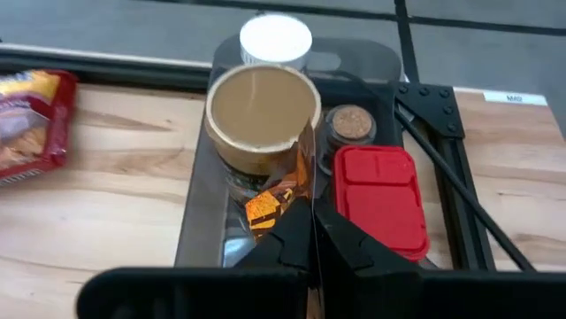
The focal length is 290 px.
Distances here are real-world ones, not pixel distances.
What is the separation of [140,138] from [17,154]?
87 millimetres

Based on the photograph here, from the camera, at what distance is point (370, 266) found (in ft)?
0.193

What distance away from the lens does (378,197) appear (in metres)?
0.162

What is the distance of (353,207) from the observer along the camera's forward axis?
0.159 metres

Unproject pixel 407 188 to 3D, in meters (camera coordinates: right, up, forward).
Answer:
(0.071, -0.016, 0.164)

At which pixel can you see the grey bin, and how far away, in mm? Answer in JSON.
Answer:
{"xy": [202, 213], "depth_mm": 236}

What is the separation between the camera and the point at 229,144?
0.139 metres

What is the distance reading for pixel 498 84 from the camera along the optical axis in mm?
1580

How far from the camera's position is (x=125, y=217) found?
23.4 centimetres

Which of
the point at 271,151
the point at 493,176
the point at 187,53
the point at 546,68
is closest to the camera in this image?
the point at 271,151

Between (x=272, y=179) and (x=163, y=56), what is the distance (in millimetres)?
1618

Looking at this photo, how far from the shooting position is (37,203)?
0.773 ft

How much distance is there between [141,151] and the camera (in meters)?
0.264

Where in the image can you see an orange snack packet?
[272, 201]

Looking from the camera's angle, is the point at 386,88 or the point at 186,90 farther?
the point at 186,90

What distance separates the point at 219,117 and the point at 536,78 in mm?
2131

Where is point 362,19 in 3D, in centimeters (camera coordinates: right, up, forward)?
(48.9, 87.9, 177.8)

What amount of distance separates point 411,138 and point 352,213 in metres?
0.155

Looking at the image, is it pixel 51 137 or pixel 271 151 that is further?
pixel 51 137
